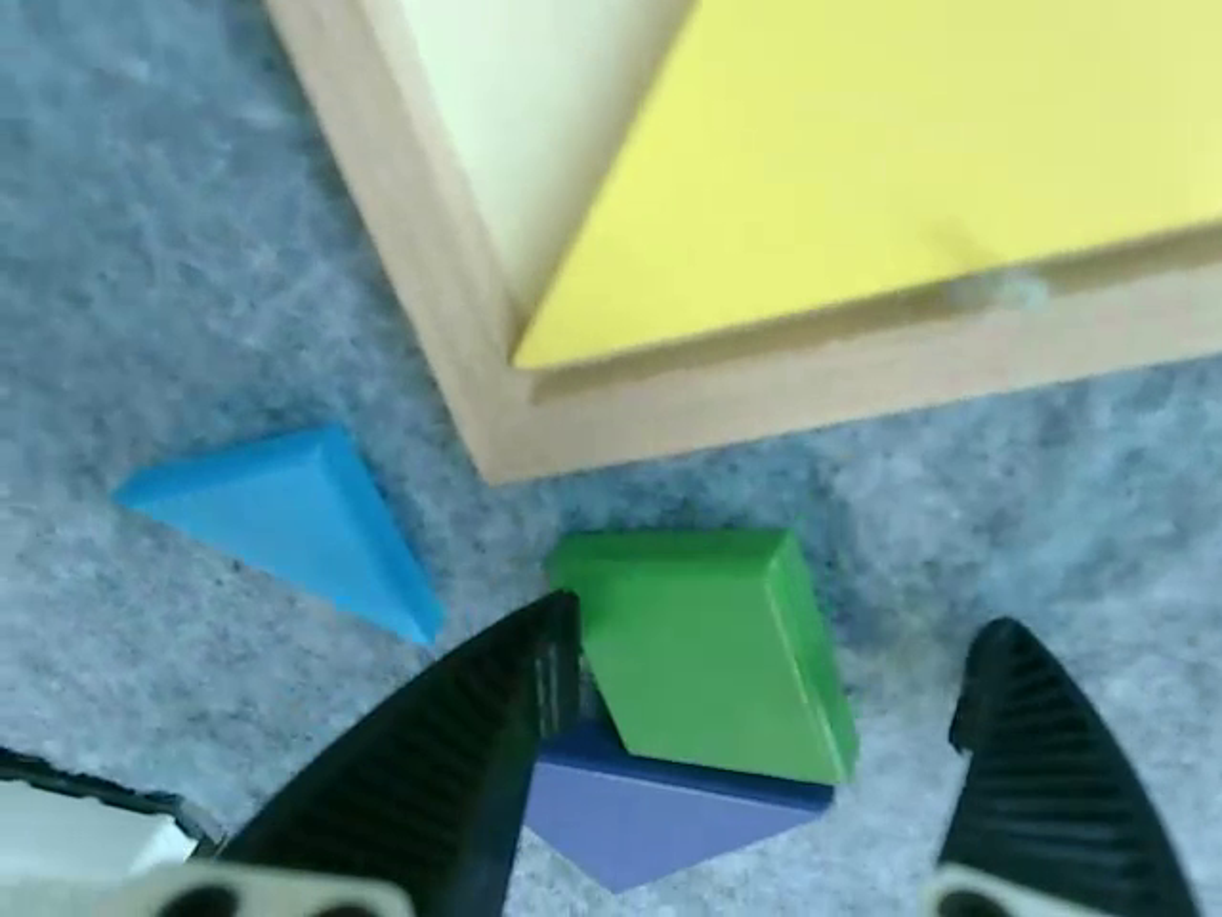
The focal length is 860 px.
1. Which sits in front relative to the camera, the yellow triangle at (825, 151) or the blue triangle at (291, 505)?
The yellow triangle.
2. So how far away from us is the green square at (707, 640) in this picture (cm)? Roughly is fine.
11 cm.
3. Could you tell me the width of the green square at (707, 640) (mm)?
34 mm.
